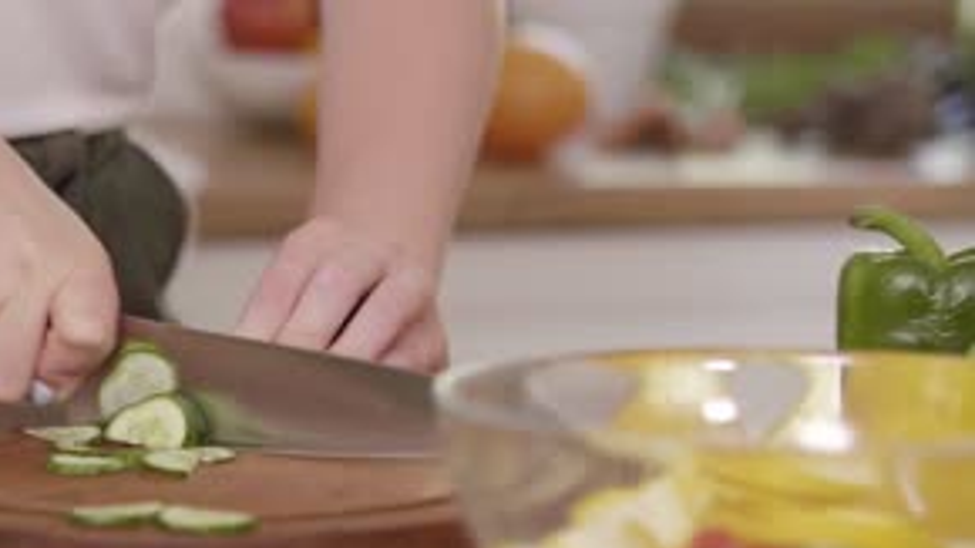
The orange fruit seen at <536, 95> is roughly 0.2 feet across.
The overall length of the orange fruit seen at <536, 95> works out to 0.3 feet.
Taking depth into account, the orange fruit seen at <536, 95> and the kitchen knife seen at <210, 371> are 4.1 feet apart.
The distance between the lens and the kitchen knife seen at <210, 371> is 4.9 feet.
